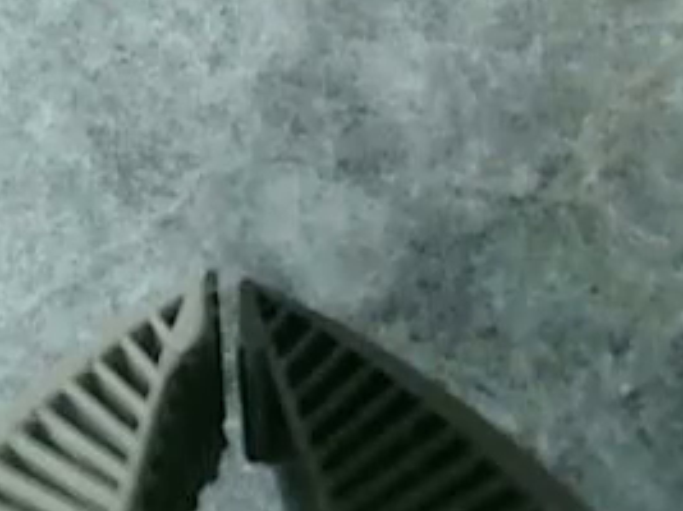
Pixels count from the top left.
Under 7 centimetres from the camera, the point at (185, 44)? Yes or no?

no

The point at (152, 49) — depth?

14.2 centimetres

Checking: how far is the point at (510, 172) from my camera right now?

13.8 centimetres

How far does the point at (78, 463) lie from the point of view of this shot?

10.0 centimetres

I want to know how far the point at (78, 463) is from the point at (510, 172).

6.3 centimetres

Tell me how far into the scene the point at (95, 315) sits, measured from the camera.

14.0 centimetres

